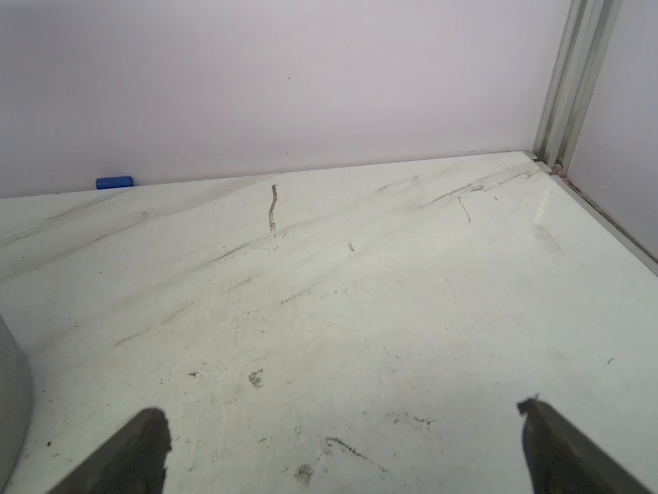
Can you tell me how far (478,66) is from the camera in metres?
0.379

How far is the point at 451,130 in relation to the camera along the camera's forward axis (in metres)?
0.422

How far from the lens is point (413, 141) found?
426mm

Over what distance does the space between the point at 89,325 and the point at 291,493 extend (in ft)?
0.560

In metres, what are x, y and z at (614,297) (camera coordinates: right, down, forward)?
(0.194, 0.031, 0.251)

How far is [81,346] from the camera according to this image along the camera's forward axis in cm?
24.5

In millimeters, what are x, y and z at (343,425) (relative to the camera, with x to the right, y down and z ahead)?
(8, 85, 201)

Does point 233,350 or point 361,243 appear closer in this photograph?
point 233,350

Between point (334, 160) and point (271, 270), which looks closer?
point (271, 270)

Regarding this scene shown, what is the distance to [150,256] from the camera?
304 millimetres

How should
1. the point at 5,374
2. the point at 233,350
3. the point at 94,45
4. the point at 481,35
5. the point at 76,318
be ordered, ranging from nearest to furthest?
the point at 5,374, the point at 233,350, the point at 76,318, the point at 94,45, the point at 481,35

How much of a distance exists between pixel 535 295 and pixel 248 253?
213 mm

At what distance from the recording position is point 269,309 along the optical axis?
0.259m

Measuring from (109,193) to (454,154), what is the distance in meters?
0.381

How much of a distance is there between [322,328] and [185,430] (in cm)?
9.0

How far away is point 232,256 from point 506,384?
0.677 feet

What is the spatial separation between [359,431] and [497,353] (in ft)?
0.307

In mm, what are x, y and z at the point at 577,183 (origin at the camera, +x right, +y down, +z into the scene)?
(286, -70, 415)

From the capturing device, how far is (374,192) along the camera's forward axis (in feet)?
1.171

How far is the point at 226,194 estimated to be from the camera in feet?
1.204

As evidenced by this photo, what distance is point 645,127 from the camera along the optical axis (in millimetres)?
322

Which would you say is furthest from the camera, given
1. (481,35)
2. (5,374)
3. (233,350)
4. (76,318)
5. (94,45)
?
(481,35)

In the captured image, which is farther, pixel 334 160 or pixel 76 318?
pixel 334 160
